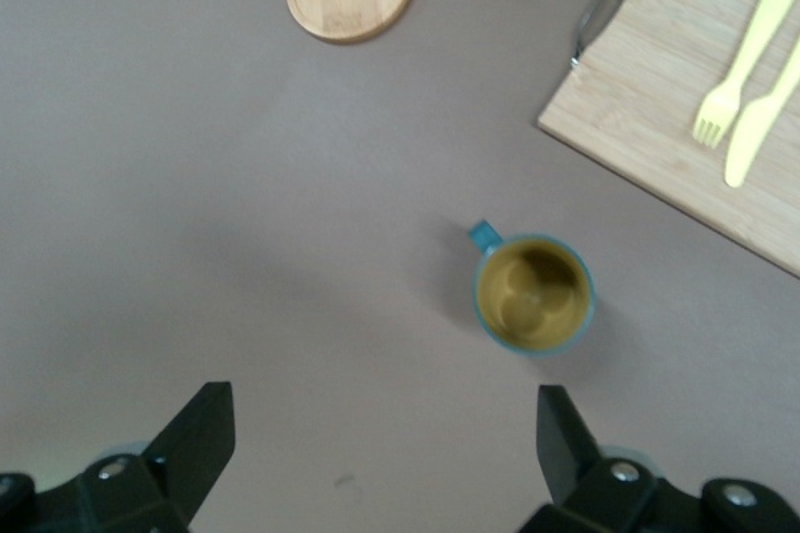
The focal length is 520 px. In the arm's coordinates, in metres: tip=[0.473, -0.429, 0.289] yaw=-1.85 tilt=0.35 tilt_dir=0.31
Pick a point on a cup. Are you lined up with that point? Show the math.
Cup: pixel (534, 285)
Spot straight below the gripper: (474, 355)
Offset right in the picture: about 0.054 m
Offset up in the picture: about 0.058 m
Picture right, in the arm's axes = (cos(yaw), sin(yaw)) = (cos(-1.85), sin(-1.85)) = (-0.276, -0.961)
Picture up, in the arm's axes = (-sin(yaw), cos(yaw)) = (0.961, -0.276)
Move = offset right * picture right + offset up * picture up = 0.054 * (-0.276, -0.961) + 0.058 * (0.961, -0.276) = (0.041, -0.068) m
New position = tip + move = (0.473, -0.429) + (0.041, -0.068) = (0.514, -0.497) m
Length of the move = sqrt(0.041^2 + (-0.068)^2) = 0.079 m
Lined up (within 0.02 m)? 0.079 >= 0.02, so no
